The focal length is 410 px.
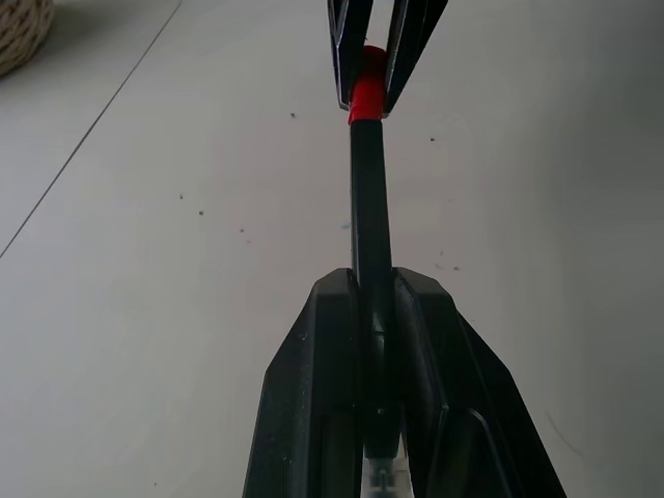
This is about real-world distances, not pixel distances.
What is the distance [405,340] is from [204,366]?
9.6 centimetres

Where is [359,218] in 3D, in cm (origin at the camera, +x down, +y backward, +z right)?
(-0.7, -9.6, 0.6)

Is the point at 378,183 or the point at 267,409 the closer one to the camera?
the point at 267,409

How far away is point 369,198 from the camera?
0.099m

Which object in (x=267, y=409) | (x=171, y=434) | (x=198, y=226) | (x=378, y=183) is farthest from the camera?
(x=198, y=226)

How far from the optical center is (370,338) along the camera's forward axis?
82 mm

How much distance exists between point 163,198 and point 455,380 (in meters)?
0.185

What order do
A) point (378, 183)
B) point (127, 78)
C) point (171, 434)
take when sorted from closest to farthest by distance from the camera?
point (378, 183), point (171, 434), point (127, 78)

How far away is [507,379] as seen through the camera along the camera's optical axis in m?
0.064

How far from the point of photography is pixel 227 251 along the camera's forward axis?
179mm

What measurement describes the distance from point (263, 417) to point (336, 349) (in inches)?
0.59

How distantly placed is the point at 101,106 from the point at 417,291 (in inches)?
10.94

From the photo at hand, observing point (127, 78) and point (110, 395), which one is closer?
point (110, 395)

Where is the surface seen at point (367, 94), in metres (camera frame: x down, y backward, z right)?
(-0.044, -0.117, 0.010)

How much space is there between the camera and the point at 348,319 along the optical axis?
7.0cm

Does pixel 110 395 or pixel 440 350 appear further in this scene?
pixel 110 395

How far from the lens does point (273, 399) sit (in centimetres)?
6.2

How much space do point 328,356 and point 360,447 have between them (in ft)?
0.049

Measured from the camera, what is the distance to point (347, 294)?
7.5cm

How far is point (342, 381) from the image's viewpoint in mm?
61

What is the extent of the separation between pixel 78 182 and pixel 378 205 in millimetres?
205

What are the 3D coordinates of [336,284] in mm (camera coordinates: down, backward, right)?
(7, -79, 1)

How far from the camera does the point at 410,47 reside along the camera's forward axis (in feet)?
0.361
